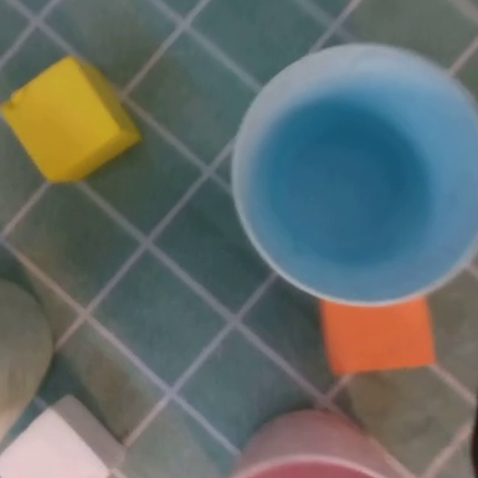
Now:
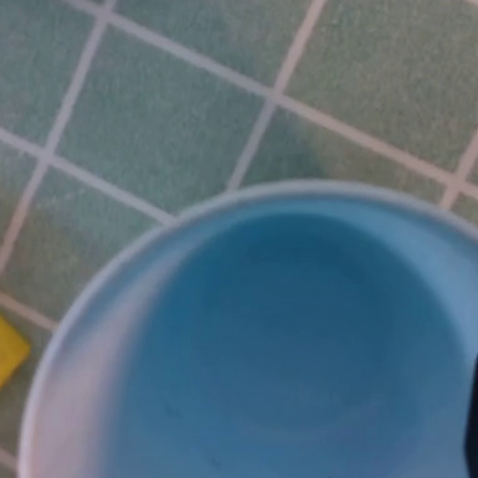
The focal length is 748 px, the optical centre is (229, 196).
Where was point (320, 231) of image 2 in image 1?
[346, 102]
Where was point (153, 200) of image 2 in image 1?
[244, 69]
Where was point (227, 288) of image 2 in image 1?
[283, 122]
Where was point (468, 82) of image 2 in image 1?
[445, 49]
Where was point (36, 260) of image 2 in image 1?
[160, 86]
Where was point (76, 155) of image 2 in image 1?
[204, 29]
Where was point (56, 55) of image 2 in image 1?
out of view
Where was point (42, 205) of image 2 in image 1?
[174, 53]
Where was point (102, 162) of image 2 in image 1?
[219, 37]
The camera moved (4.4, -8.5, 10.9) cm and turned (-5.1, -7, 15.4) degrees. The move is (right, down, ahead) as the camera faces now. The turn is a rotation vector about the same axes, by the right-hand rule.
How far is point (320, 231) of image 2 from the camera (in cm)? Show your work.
Same point in image 1: (346, 102)
Lens distortion: small
Without the rotation = (346, 102) rotated by (5.1, 7, -15.4) degrees = (404, -11)
Parallax in y = -11 - 231 = -242 px
Pixels from centre = -11 - 196 = -207 px
Depth = (focal length * move down - pixels from centre * move ahead) / parallax = (748 * (-8.5) - (-207) * 10.9) / (-242) = (-6358 - (-2256.3)) / (-242) = -4101.7 / (-242) = 16.9 cm
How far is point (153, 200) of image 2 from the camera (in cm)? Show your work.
Same point in image 1: (244, 69)
Lens distortion: small
Without the rotation = (244, 69) rotated by (5.1, 7, -15.4) degrees = (292, -13)
Parallax in y = -13 - 200 = -213 px
Pixels from centre = -13 - 196 = -209 px
Depth = (focal length * move down - pixels from centre * move ahead) / parallax = (748 * (-8.5) - (-209) * 10.9) / (-213) = (-6358 - (-2278.1)) / (-213) = -4079.9 / (-213) = 19.2 cm
